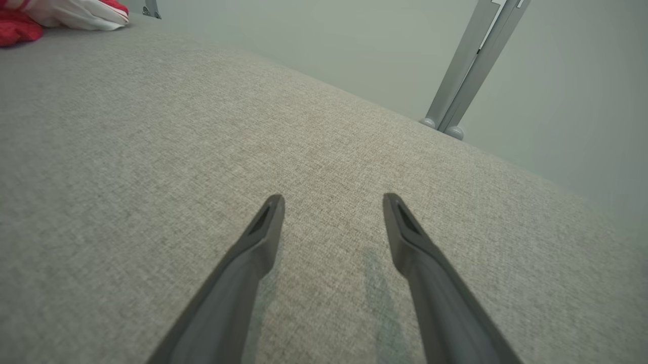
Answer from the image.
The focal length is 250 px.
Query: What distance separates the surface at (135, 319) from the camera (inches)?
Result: Around 3 inches.
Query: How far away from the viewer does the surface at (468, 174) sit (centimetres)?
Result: Around 19 centimetres.
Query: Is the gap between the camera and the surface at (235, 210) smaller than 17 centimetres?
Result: Yes.
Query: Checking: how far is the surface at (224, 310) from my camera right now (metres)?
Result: Around 0.06 metres.
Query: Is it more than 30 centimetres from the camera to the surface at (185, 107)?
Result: No.
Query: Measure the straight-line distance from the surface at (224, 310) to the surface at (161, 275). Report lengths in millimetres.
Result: Around 55 millimetres.
